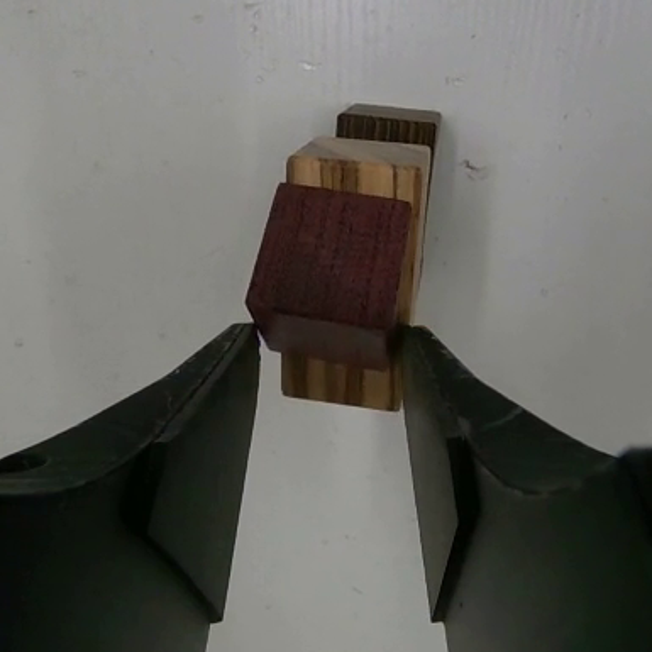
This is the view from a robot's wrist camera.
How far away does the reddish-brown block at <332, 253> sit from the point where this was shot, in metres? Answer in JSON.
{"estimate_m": 0.136}
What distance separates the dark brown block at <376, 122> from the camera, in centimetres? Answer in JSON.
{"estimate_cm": 19.3}
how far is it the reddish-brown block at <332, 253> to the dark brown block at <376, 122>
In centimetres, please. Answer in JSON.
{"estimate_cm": 7.0}
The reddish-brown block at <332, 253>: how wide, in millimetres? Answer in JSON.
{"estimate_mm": 29}
